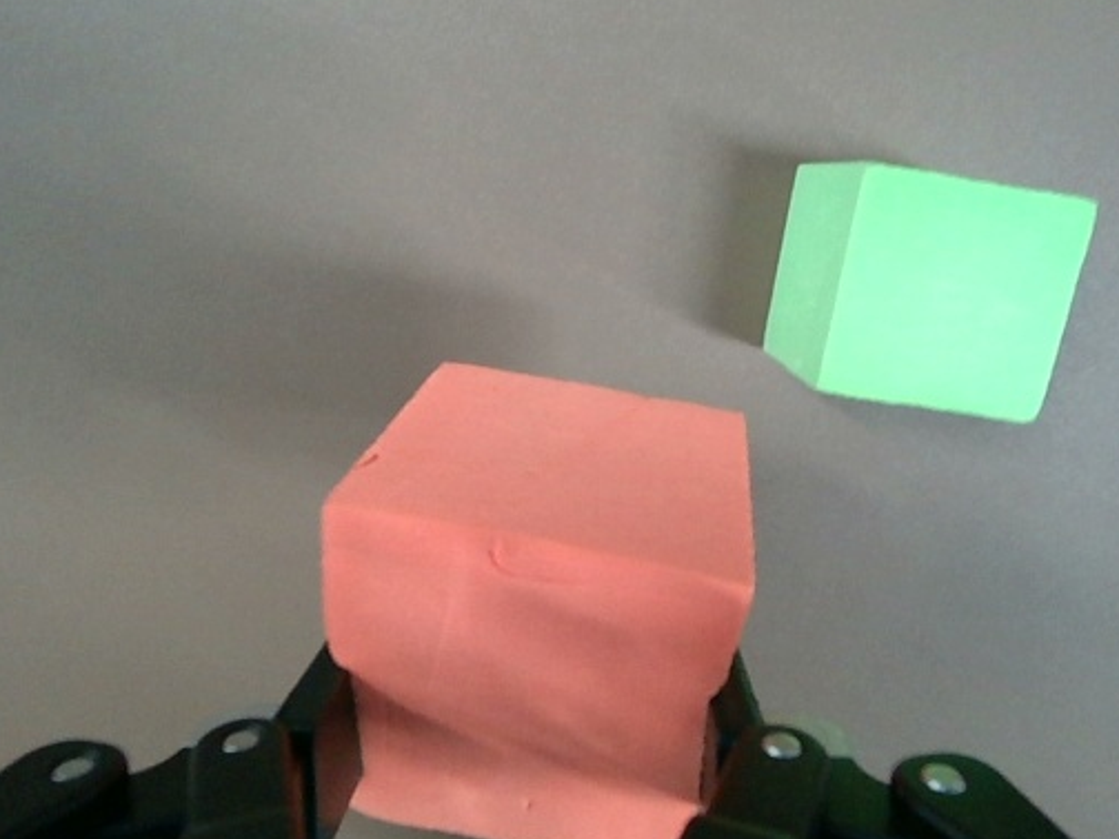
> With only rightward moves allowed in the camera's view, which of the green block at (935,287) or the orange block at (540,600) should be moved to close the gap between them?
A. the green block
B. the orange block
B
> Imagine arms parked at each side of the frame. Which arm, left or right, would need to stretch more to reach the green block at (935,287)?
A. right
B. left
B
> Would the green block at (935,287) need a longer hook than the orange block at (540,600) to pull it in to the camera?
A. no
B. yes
B
